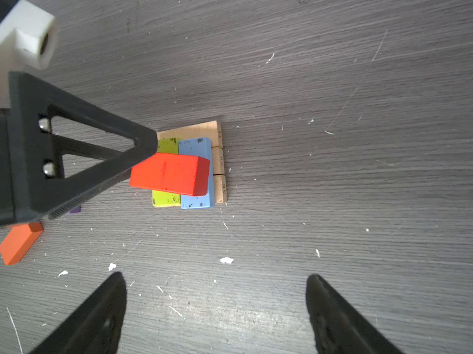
Query: If an object sitting exactly at the photo's centre swapped places with the orange block at (20,243), which way would the orange block at (20,243) move, right or left?
Result: right
Query: Is it false that the orange block at (20,243) sits right of the photo's centre?
Result: yes
Query: Cropping in from just one edge, from which edge, top or bottom, would the red block at (169,174) survive longer than the orange block at (20,243)?
Result: bottom
